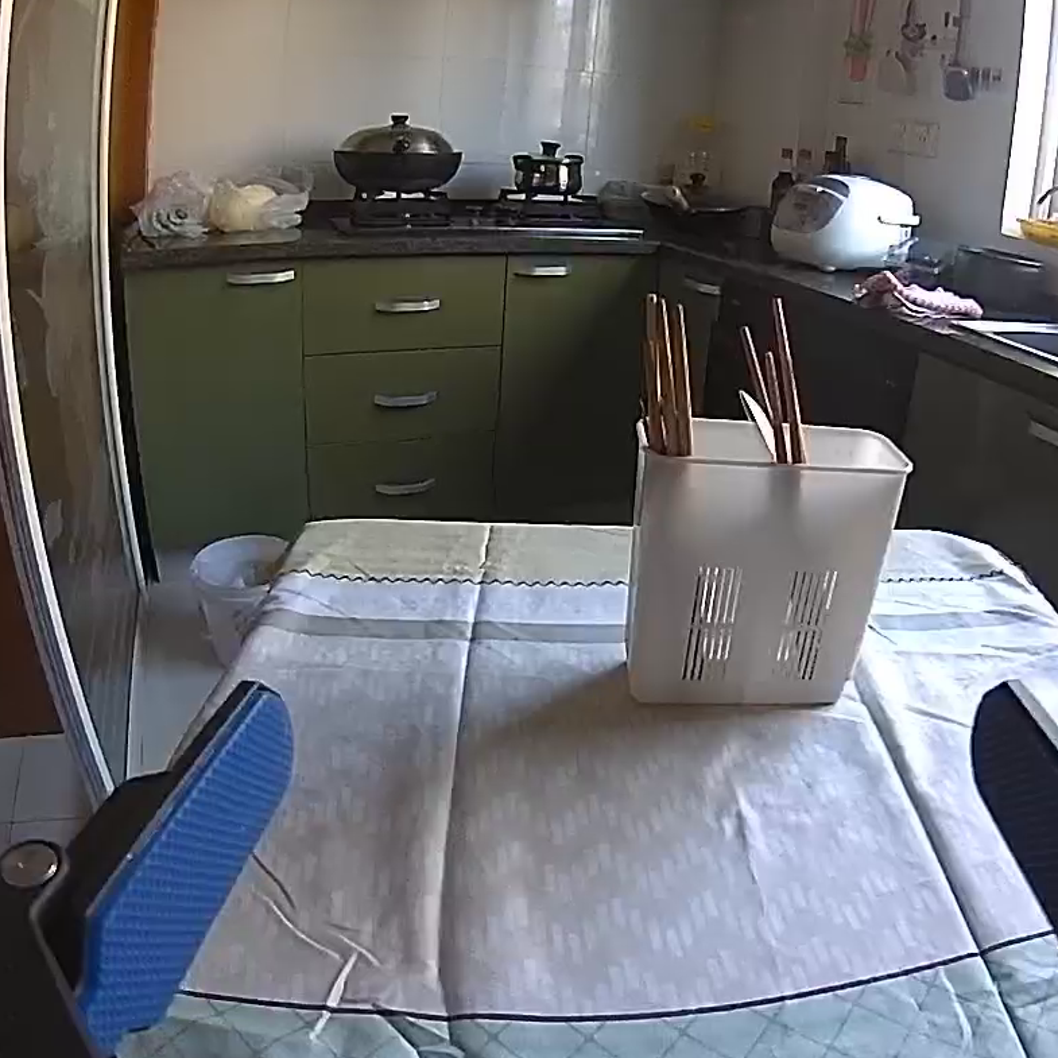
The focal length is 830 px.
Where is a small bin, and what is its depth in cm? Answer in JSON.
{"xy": [759, 561], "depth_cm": 43.1}
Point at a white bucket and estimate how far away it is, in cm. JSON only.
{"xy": [235, 574], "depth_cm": 156.7}
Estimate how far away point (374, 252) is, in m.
1.693
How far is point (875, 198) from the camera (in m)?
1.701
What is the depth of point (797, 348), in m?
1.551
